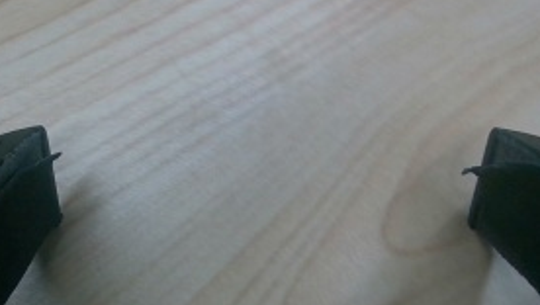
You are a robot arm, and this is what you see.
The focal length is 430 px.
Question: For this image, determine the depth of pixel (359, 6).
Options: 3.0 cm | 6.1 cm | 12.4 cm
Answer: 12.4 cm

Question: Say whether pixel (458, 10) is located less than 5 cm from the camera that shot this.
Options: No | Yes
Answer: No

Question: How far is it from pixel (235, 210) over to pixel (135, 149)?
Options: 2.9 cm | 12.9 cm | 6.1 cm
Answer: 2.9 cm

